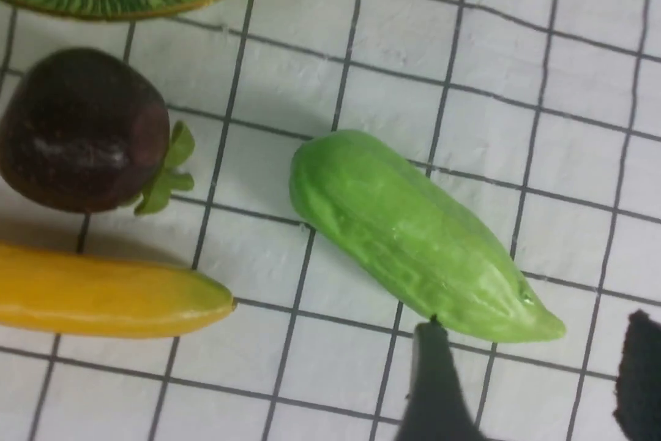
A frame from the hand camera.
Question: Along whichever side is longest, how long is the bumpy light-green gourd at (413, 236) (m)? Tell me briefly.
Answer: 0.127m end to end.

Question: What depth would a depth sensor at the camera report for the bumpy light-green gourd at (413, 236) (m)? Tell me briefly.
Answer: Its depth is about 0.213m.

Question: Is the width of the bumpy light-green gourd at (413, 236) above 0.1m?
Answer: No

